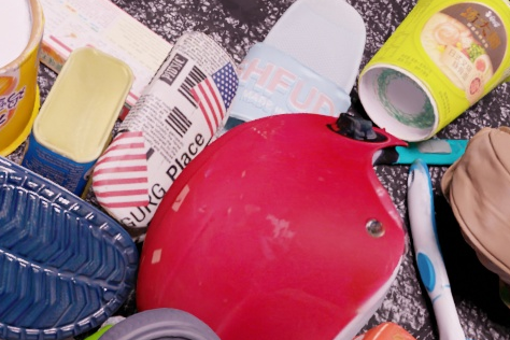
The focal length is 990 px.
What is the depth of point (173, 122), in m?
0.68
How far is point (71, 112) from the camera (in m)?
0.70
